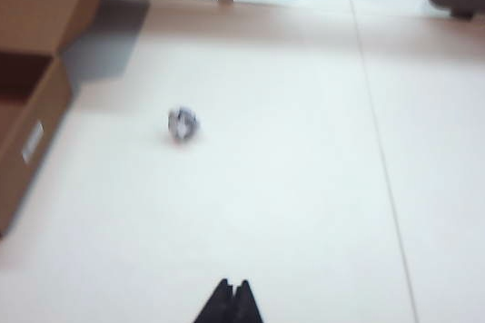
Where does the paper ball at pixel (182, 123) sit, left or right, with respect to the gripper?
left
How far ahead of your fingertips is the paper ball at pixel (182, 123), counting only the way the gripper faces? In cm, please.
about 31.5 cm
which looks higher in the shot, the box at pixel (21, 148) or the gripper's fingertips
the box at pixel (21, 148)
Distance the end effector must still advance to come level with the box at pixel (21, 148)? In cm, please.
about 24.4 cm
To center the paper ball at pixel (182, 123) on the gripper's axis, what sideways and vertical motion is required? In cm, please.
9.6 cm to the left, 13.4 cm down
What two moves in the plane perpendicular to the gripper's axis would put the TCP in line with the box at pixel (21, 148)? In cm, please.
22.3 cm to the left, 12.0 cm down
